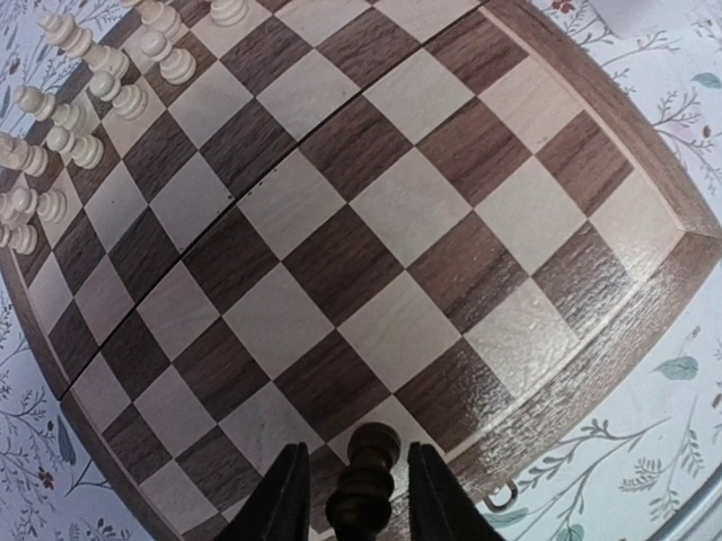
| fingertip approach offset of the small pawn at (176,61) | 94 millimetres |
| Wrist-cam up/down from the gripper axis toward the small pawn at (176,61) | up |
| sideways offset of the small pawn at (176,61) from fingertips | left: 77 millimetres |
